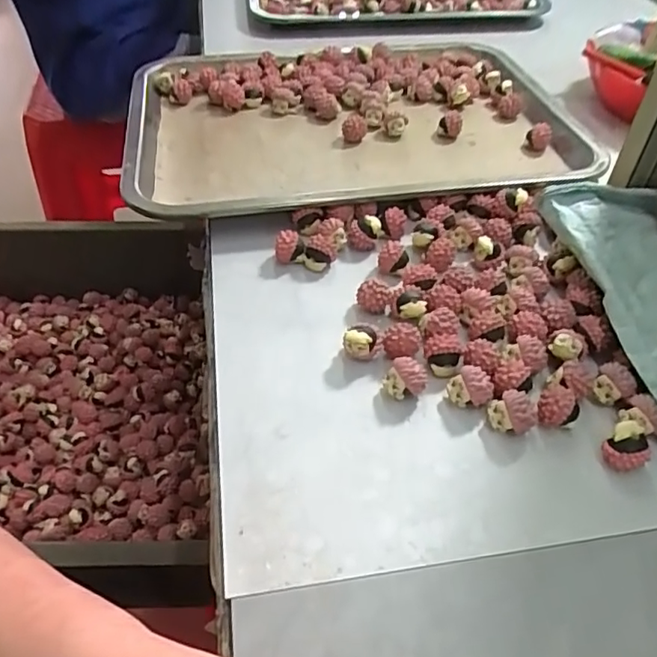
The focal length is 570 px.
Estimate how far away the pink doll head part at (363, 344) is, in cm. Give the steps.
Endpoints: (342, 341), (382, 341)
Physical size ≈ 2.1 cm
Size in the image = 382 − 342 = 40 px
Depth = focal length × physical size / size in the image = 570 × 2.1 / 40 = 29.9 cm
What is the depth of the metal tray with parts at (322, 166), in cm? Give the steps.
Endpoints: (119, 178), (602, 147)
Physical size ≈ 41.3 cm
Size in the image = √((602 − 119)² + (178 − 147)²) = 484 px
Depth = focal length × physical size / size in the image = 570 × 41.3 / 484 = 48.6 cm
